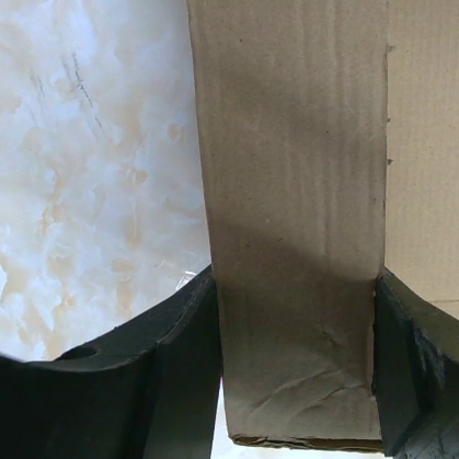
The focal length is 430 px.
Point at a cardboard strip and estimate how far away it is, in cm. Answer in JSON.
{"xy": [290, 26], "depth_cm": 10.3}
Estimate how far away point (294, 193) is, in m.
0.115
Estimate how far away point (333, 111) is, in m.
0.109
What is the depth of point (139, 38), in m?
0.186
